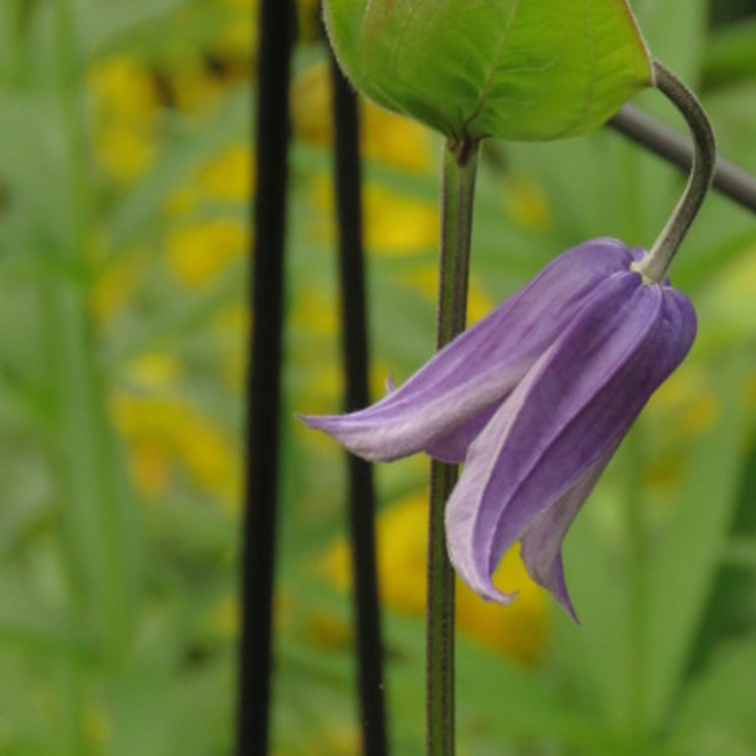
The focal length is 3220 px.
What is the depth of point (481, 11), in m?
0.424
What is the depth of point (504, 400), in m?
0.440
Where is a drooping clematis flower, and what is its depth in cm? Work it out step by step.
Location: (532, 404)
Edge pixels: (447, 534), (642, 253)
Apparent size = sqrt((642 - 447)**2 + (534 - 253)**2) = 342 px
Actual size ~ 4.7 cm
Depth = focal length * actual size / apparent size = 3220 * 4.7 / 342 = 44.3 cm
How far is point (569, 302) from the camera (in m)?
0.439
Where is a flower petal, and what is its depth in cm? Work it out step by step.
Location: (477, 365)
Edge pixels: (359, 455), (628, 247)
Apparent size = sqrt((628 - 359)**2 + (455 - 247)**2) = 340 px
Actual size ~ 4.6 cm
Depth = focal length * actual size / apparent size = 3220 * 4.6 / 340 = 43.6 cm
